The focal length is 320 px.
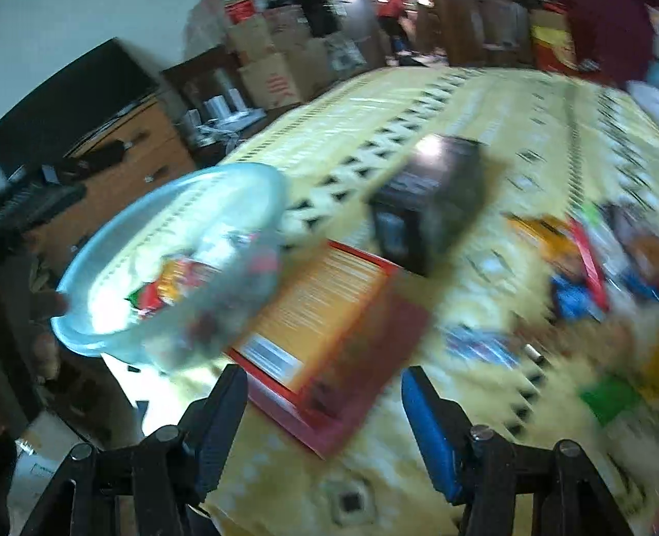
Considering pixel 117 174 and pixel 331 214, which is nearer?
pixel 331 214

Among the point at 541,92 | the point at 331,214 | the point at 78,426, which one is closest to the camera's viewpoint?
the point at 331,214

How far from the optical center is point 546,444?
18.4 cm

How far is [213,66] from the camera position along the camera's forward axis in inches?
57.27

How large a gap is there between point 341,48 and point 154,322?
213.6 centimetres

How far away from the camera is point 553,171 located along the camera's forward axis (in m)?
0.414

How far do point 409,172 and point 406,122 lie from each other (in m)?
0.410

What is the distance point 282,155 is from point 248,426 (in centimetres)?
60.1

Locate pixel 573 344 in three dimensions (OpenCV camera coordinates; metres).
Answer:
(0.241, 0.069, 0.234)

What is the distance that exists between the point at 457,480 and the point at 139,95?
5.249 ft

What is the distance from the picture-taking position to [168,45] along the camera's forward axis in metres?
1.256

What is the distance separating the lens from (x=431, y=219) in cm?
30.2

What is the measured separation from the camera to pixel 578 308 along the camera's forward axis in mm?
247

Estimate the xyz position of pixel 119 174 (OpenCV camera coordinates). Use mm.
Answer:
(-828, -385, 1010)

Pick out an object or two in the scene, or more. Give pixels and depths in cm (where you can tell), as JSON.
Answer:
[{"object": "bed", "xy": [429, 103], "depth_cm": 73.5}, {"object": "clear bowl", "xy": [244, 180]}]

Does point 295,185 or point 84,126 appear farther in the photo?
point 84,126

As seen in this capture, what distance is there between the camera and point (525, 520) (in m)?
0.145

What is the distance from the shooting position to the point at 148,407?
0.298 meters
